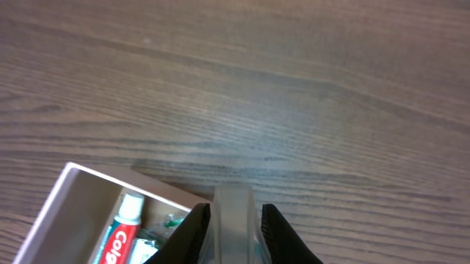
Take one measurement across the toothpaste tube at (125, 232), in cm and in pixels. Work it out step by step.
True span: about 2.2 cm
Edges: (110, 226), (134, 236)
Span in the image = sqrt((134 - 110)^2 + (236 - 226)^2) = 26 px
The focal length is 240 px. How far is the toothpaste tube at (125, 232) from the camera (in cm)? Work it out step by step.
Depth = focal length * true span / span in the image = 240 * 2.2 / 26 = 20.3 cm
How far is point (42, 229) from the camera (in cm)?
15.1
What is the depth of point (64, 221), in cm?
17.0
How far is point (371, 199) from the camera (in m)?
0.26
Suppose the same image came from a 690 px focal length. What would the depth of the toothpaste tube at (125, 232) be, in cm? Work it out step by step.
Depth = focal length * true span / span in the image = 690 * 2.2 / 26 = 58.4 cm
